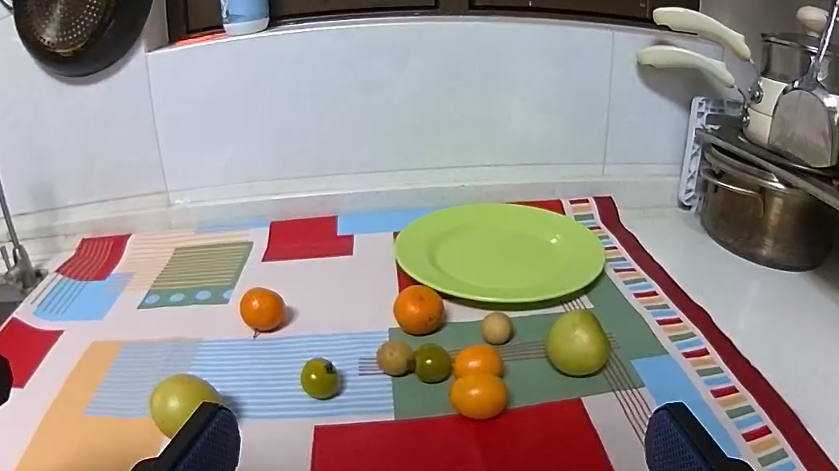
### Would a gripper moving from the large yellow-green fruit at (175,399) to the big green fruit at (576,337) need to go leftward in the frame?
No

### To start with the rightmost of the two items in the image, which should the arm pick up, the large yellow-green fruit at (175,399) or the big green fruit at (576,337)?
The big green fruit

